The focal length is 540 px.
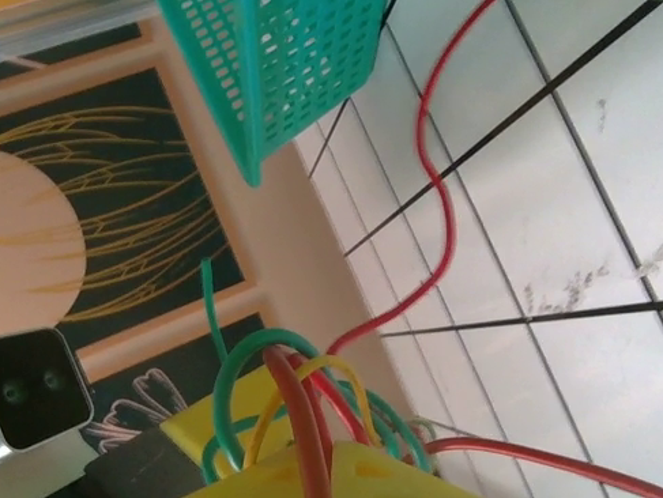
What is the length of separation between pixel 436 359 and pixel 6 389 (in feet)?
1.202

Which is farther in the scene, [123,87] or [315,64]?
[123,87]

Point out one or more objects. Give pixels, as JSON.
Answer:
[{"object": "red cable", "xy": [304, 406]}]

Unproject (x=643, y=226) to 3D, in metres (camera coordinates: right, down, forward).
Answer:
(0.121, -0.009, 0.212)

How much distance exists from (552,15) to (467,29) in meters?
0.056

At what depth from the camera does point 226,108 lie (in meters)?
0.397

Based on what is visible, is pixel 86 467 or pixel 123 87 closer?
pixel 86 467

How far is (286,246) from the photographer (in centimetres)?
69.8

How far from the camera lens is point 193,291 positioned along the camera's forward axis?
668 mm

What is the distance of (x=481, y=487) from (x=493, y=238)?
298 millimetres

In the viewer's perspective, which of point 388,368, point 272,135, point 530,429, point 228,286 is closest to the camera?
point 272,135

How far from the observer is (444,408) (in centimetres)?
50.5

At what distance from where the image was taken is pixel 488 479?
47.0cm

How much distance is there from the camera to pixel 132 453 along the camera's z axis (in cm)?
15.8

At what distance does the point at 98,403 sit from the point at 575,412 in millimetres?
532

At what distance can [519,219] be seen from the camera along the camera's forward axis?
286 mm

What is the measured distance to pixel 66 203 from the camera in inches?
25.93

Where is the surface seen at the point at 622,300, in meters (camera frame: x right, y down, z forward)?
(0.128, 0.022, 0.237)
